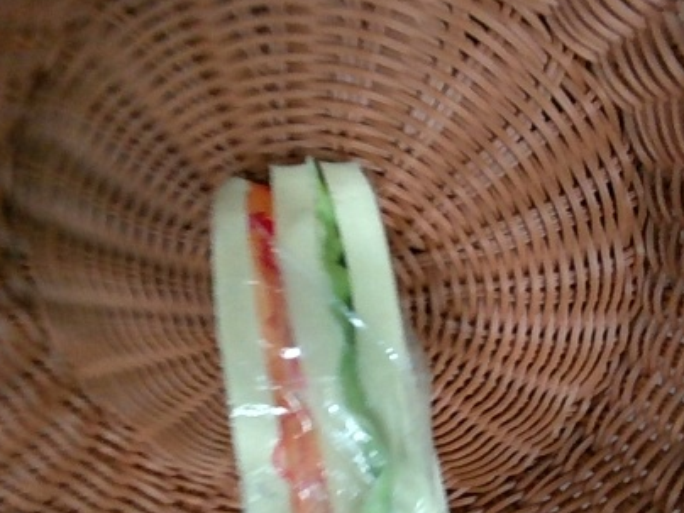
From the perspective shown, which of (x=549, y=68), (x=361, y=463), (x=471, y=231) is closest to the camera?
(x=361, y=463)

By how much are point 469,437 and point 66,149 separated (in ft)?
0.565

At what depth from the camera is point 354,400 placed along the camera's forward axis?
167 mm

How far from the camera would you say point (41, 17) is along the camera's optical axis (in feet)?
0.637

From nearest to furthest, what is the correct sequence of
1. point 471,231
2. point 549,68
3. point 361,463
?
point 361,463, point 549,68, point 471,231

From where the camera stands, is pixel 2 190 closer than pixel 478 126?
No

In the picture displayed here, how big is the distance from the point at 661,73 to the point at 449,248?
0.256ft

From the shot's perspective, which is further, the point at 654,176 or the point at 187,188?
the point at 187,188

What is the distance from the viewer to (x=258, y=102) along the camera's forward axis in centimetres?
20.2

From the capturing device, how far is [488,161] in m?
0.200

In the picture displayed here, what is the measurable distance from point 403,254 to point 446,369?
4.8cm

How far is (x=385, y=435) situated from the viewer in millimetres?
165

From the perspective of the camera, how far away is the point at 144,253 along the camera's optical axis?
0.228 metres

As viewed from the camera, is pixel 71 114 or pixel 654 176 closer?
pixel 654 176

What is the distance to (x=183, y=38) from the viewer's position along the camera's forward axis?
0.199 meters

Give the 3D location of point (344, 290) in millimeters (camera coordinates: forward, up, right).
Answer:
(176, -9, 1)

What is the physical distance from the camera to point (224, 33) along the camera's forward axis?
0.642ft

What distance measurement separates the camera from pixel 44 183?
0.729 ft

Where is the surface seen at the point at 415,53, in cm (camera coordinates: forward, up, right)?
(19.1, 5.7, 2.1)

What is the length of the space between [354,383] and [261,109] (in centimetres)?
8.8

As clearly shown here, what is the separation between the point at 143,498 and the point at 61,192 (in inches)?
4.96

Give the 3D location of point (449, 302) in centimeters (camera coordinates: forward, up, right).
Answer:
(22.1, -1.6, 3.7)
